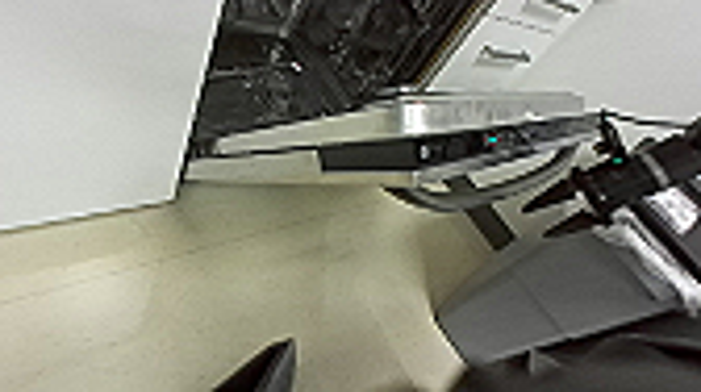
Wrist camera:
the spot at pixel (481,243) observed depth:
158cm
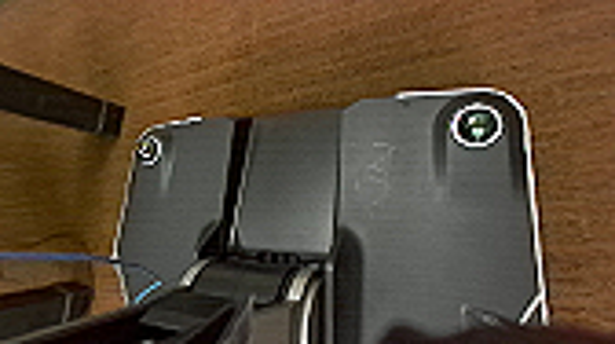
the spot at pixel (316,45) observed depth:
68cm
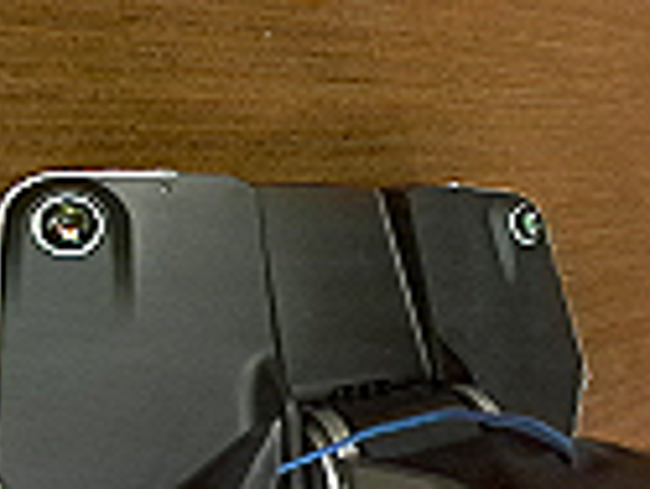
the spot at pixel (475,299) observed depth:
58cm
